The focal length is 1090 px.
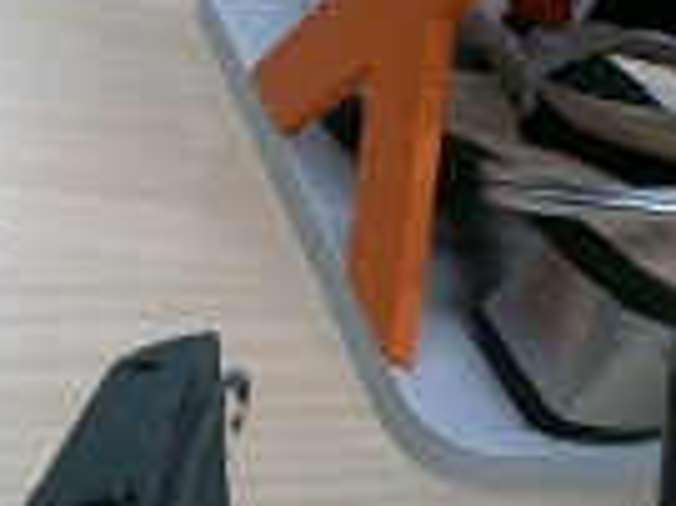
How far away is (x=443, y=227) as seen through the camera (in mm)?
358

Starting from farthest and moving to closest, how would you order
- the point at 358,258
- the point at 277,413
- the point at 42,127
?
the point at 42,127 > the point at 358,258 > the point at 277,413

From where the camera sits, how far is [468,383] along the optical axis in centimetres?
29.7

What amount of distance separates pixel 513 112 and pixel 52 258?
202mm

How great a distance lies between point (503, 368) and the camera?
303 millimetres

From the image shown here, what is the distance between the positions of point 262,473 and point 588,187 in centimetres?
10.1

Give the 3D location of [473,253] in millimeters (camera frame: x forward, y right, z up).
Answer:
(354, 44, 0)

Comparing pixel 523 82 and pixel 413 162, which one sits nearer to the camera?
pixel 413 162

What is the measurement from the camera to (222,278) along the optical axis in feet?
1.019

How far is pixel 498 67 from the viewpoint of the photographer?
43.1cm

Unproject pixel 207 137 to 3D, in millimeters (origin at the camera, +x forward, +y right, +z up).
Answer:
(370, -43, 38)

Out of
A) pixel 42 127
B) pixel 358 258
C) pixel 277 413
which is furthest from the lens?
pixel 42 127

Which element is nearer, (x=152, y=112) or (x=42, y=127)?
(x=42, y=127)

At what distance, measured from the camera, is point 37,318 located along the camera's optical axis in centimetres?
27.0

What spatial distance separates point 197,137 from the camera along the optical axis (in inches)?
14.48

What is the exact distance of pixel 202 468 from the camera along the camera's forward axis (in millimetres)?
86

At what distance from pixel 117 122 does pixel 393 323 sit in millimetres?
125

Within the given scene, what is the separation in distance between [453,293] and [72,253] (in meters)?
0.113

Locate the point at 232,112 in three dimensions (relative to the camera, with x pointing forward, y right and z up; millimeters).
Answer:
(391, -37, 49)

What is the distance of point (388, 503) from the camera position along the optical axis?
263mm

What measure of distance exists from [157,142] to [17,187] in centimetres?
6.0

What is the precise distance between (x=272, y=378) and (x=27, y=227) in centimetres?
7.8
